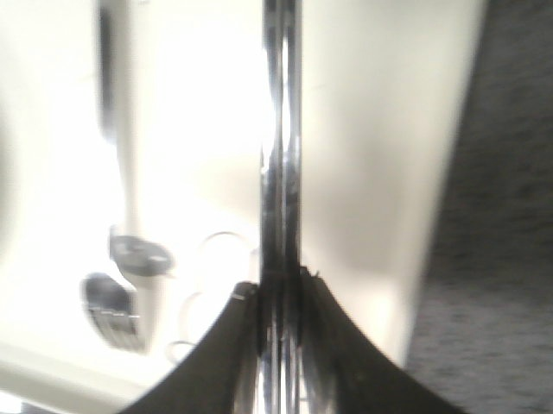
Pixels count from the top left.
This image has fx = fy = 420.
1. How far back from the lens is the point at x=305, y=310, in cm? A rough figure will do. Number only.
10
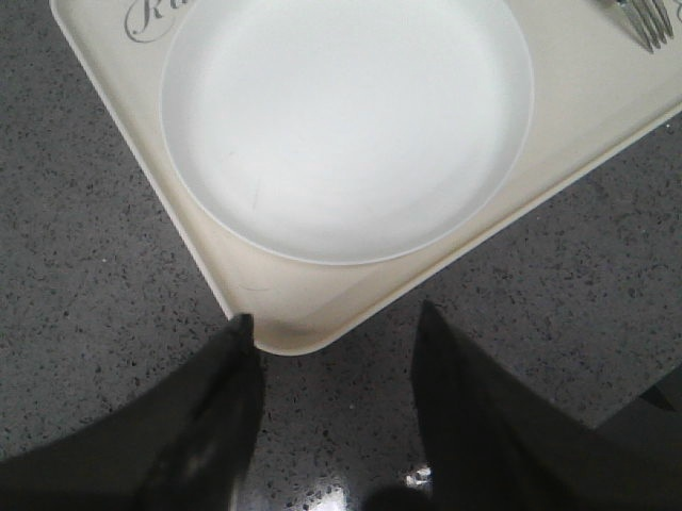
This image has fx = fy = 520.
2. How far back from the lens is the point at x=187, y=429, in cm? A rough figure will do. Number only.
7
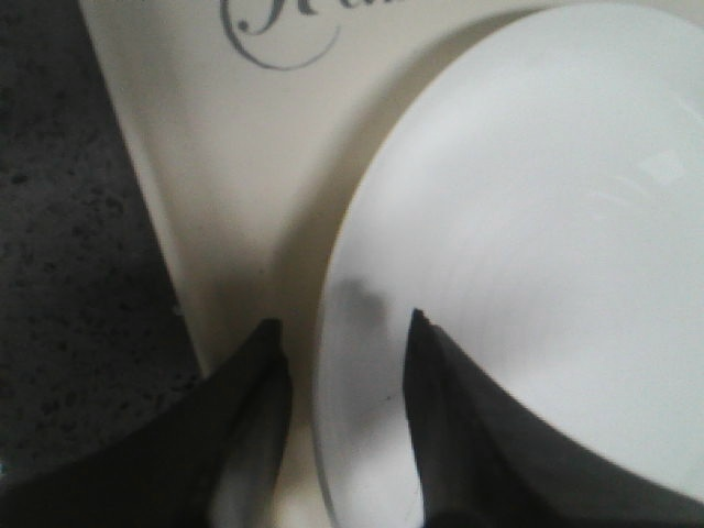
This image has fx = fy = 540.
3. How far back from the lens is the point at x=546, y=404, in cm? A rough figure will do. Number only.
16
